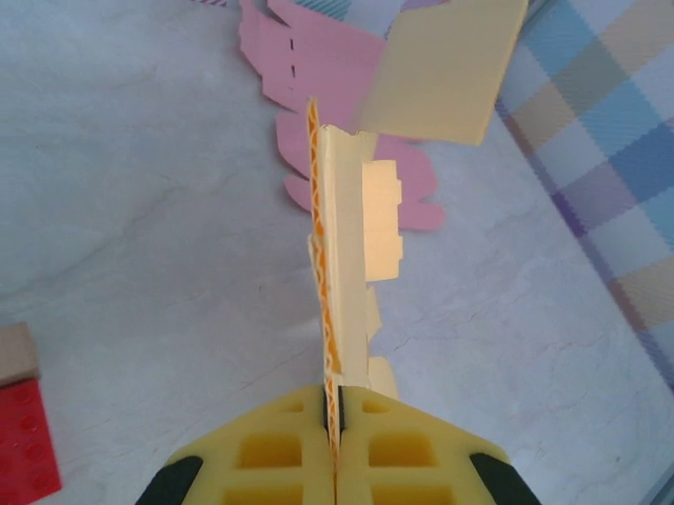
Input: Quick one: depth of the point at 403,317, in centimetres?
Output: 41.3 centimetres
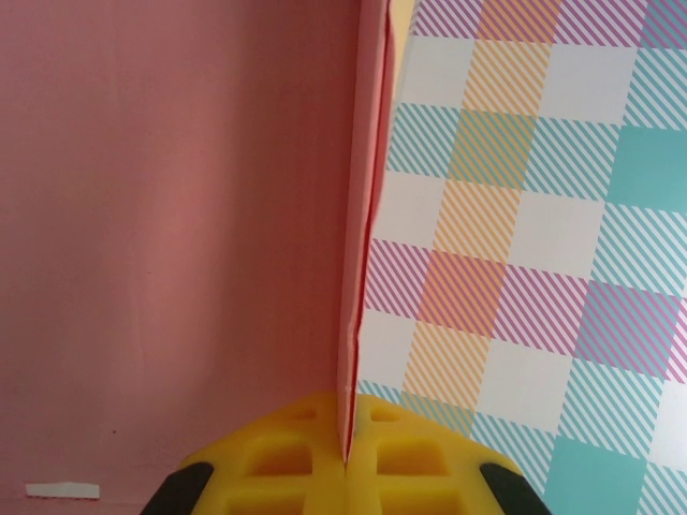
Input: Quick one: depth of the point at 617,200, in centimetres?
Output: 46.0 centimetres
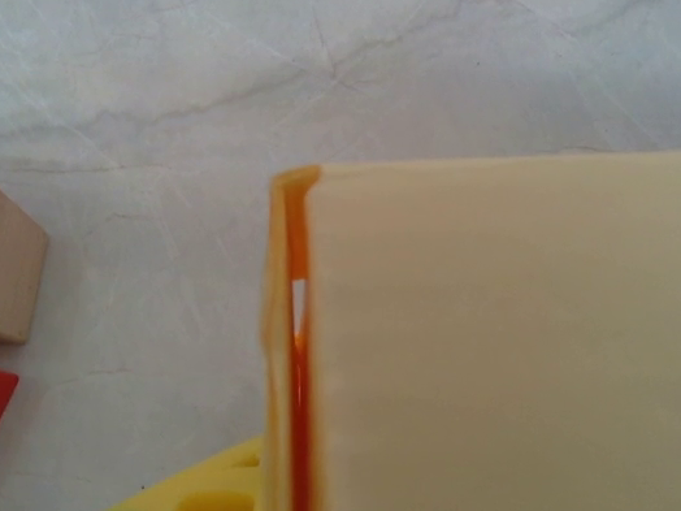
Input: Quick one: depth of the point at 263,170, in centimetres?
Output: 14.6 centimetres
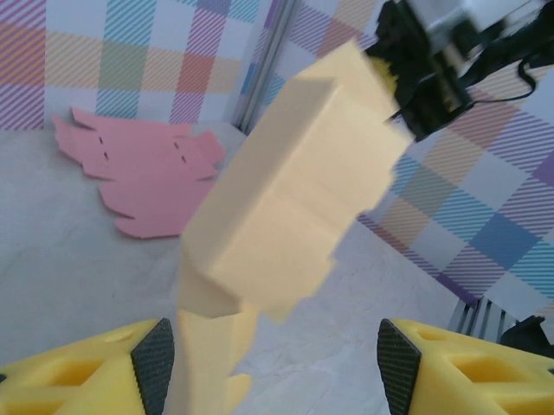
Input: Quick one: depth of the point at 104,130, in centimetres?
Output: 62.7 centimetres
